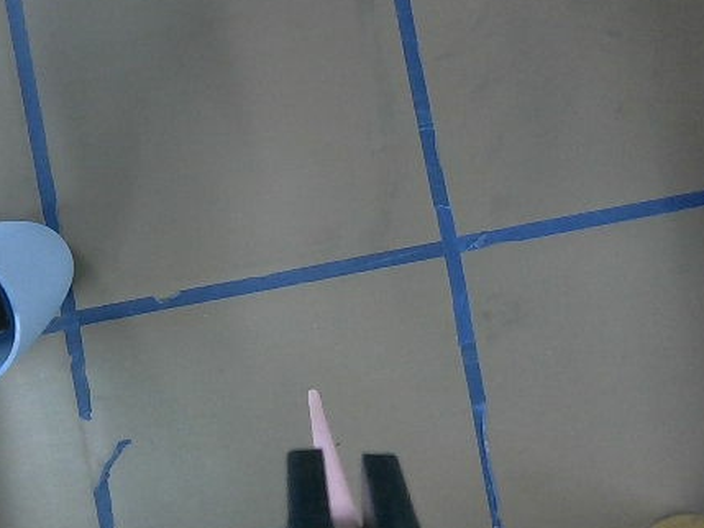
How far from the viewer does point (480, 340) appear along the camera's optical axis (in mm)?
495

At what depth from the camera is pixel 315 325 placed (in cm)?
48.5

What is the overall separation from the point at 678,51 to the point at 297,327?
0.30 m

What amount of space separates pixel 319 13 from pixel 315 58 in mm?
28

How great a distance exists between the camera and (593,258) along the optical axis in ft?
1.64

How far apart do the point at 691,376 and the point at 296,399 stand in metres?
0.25

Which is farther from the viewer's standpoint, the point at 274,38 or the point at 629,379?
the point at 629,379

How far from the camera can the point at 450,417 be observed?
1.625 ft

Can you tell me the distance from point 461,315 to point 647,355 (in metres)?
0.12

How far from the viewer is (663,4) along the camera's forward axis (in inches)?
19.51

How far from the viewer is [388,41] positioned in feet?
1.57

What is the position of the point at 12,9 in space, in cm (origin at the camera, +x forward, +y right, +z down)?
(45.6, -21.4, -16.1)

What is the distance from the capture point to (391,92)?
48.2 cm

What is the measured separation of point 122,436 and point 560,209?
1.030ft

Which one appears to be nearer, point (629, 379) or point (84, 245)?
point (84, 245)

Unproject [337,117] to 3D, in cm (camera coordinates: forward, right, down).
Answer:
(47.9, -0.9, -9.4)

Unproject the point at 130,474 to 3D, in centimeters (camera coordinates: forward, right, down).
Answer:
(47.8, -14.0, 13.3)

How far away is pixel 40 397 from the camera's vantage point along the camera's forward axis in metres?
0.47

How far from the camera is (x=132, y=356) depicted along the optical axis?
18.68 inches

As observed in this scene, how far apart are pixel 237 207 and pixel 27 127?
14.2 cm
